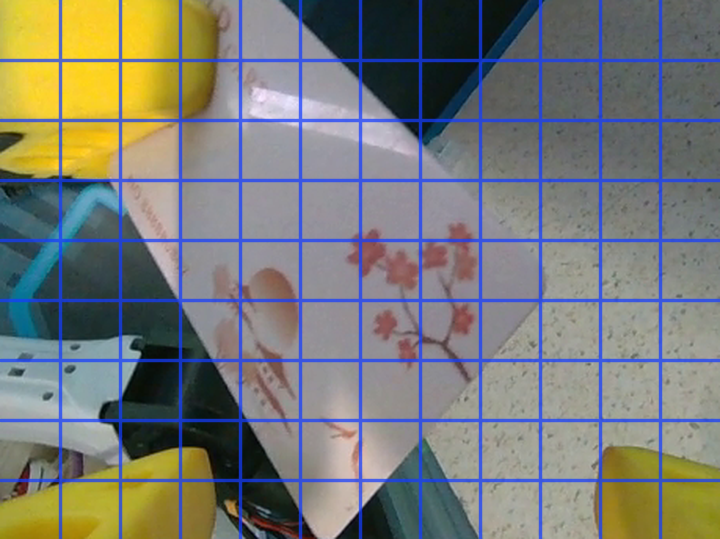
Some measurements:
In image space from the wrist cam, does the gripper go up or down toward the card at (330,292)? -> up
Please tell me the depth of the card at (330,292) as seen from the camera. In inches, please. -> 3.2
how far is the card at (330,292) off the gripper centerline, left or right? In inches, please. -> 0.4 left
